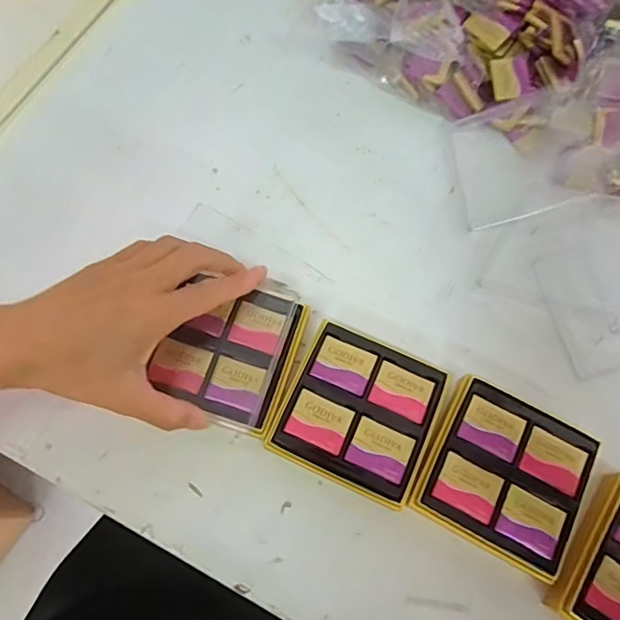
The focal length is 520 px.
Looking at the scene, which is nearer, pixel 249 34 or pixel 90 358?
pixel 90 358

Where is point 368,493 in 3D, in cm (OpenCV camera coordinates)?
(3.8, 11.9, 33.8)

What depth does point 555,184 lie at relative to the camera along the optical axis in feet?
1.464

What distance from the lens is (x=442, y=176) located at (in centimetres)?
44.7

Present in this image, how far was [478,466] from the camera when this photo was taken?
33.9cm

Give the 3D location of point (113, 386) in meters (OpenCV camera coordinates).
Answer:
(-0.113, 0.044, 0.300)

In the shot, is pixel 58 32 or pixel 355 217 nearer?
pixel 355 217

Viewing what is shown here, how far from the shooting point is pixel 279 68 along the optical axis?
1.606 ft

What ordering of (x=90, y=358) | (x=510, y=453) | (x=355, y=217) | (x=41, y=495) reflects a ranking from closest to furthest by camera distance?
(x=90, y=358) → (x=510, y=453) → (x=355, y=217) → (x=41, y=495)

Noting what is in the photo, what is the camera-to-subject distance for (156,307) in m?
0.315

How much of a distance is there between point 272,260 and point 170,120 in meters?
0.162

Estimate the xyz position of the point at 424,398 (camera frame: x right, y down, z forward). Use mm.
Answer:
(77, 60, 353)

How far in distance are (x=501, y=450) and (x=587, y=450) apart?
2.29 inches

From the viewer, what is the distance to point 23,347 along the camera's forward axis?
0.902ft

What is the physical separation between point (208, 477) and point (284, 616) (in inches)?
3.90

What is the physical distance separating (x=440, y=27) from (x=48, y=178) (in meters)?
0.343

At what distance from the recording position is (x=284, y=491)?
354 millimetres

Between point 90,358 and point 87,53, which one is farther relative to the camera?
point 87,53

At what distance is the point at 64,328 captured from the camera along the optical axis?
28.6cm

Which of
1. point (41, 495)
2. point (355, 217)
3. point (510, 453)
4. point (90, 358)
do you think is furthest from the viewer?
point (41, 495)

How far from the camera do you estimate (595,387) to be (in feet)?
1.240

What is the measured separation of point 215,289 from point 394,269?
154 millimetres

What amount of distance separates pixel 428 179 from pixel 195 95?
8.68 inches
